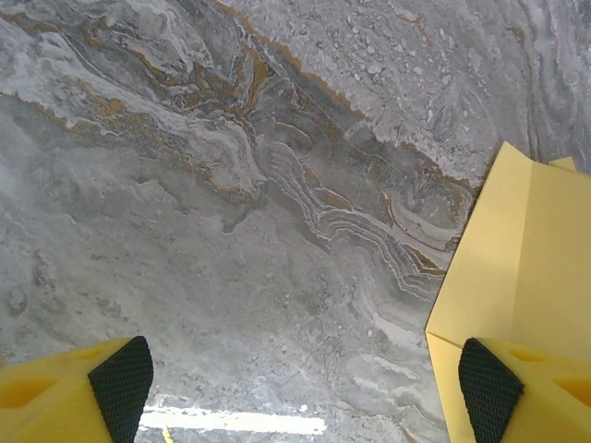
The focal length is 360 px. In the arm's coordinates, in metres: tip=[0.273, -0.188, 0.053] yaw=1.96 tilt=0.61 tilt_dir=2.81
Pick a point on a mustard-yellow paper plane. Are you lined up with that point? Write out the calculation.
Mustard-yellow paper plane: at (515, 286)
Spot straight below the gripper: (257, 319)
Offset right in the image ≈ 0.137 m
Offset up in the image ≈ 0.001 m
Image right, in the arm's axes = (cos(yaw), sin(yaw)) = (cos(1.96), sin(1.96)) = (-0.379, 0.925)
Image up, in the arm's axes = (-sin(yaw), cos(yaw)) = (-0.925, -0.379)
Move = offset right × image right + offset up × image up = 0.137 × (-0.379, 0.925) + 0.001 × (-0.925, -0.379) = (-0.053, 0.126) m
Target = tip + move = (0.273, -0.188) + (-0.053, 0.126) = (0.220, -0.062) m
Distance to move = √((-0.053)² + 0.126²) = 0.137 m
Lined up (within 0.02 m)? 0.137 ≥ 0.02, so no
